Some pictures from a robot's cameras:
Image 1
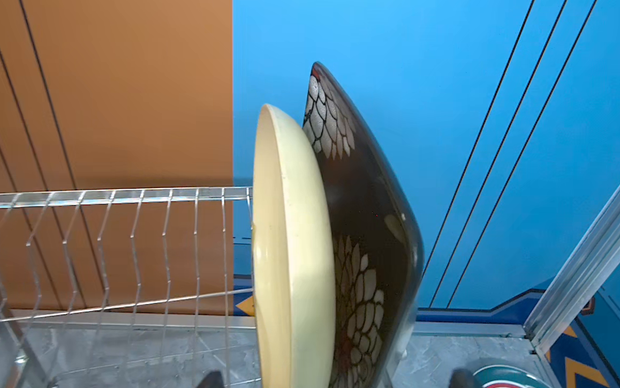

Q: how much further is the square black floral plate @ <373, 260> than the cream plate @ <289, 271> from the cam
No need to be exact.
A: 5cm
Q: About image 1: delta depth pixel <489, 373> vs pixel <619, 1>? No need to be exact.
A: 21cm
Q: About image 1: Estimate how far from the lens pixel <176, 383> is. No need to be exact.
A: 55cm
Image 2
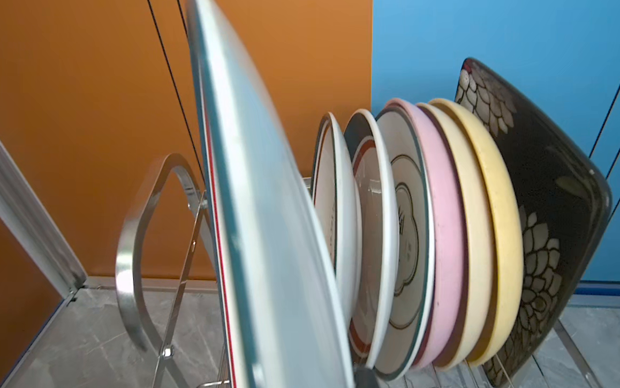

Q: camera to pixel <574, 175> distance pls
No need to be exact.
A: 20cm
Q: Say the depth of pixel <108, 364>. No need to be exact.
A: 64cm
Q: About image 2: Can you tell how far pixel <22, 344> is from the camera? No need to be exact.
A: 71cm
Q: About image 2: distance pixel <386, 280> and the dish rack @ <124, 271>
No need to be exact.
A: 17cm
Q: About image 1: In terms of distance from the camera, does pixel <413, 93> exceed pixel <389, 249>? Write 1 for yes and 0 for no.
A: 1
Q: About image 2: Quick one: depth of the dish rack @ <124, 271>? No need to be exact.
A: 25cm
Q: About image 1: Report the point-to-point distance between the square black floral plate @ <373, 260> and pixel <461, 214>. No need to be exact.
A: 40cm
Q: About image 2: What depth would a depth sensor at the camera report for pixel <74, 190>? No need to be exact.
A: 67cm
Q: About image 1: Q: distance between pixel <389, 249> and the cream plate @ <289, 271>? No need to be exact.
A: 5cm
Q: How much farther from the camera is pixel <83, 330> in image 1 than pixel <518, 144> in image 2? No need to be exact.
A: 33cm
